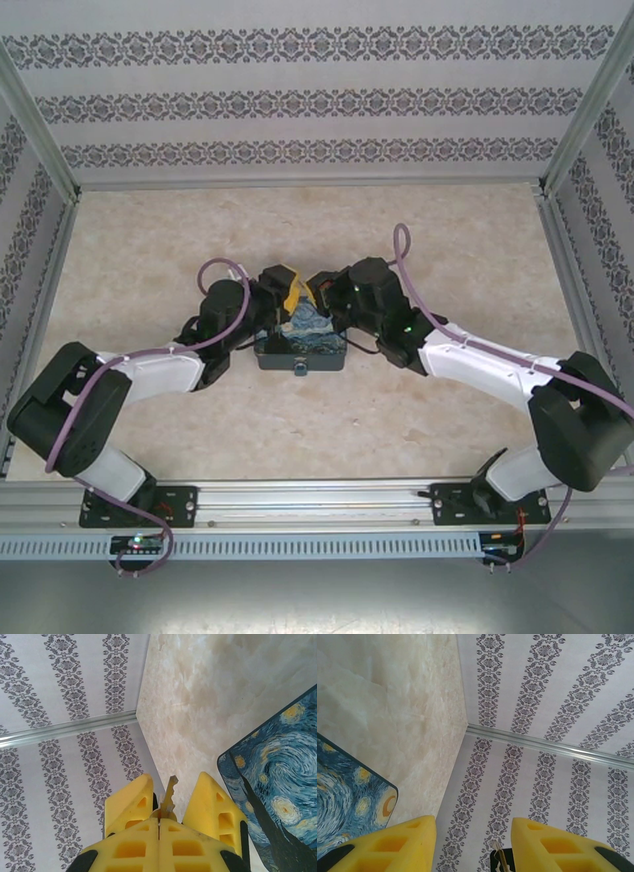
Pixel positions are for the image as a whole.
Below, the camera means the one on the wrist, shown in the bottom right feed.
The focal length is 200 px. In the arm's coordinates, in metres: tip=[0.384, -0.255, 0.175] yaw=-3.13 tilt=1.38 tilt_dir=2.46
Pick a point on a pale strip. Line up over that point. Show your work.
Pale strip: at (501, 858)
Where the gripper would land: (323, 783)
Offset right in the image ≈ -0.012 m (measured in the arm's xy plane; from this camera angle, the point appears right of the landing spot)
Offset up in the image ≈ -0.114 m
Image right, in the arm's axes = (cos(yaw), sin(yaw)) = (cos(-3.13), sin(-3.13)) = (-1.000, -0.012)
Image up, in the arm's axes = (-sin(yaw), cos(yaw)) = (0.012, -1.000)
Move = offset right · image right + offset up · image up = -0.012 · (-1.000, -0.012) + (-0.114) · (0.012, -1.000) = (0.011, 0.114) m
New position = tip + move = (0.384, -0.255) + (0.011, 0.114) = (0.395, -0.141) m
Distance to move = √(0.011² + 0.114²) = 0.115 m
Lined up already (within 0.02 m)? 0.115 ≥ 0.02, so no
